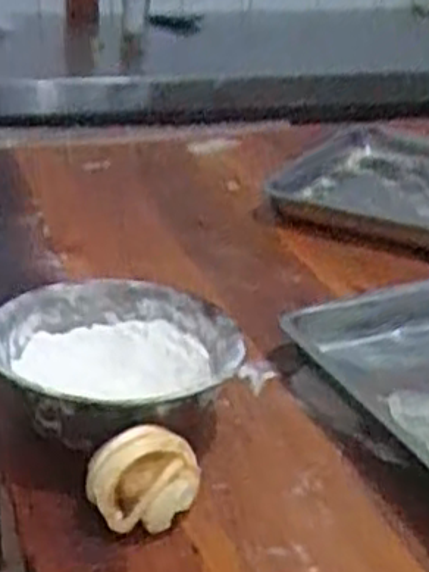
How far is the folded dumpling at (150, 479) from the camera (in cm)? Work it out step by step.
Opposite edges: (85, 479), (201, 479)
True size ≈ 8.9 cm
Size in pixels = 201 − 85 = 116 px
Focal length ≈ 930 px
Depth = focal length × true size ÷ size in pixels = 930 × 8.9 ÷ 116 = 71.4 cm
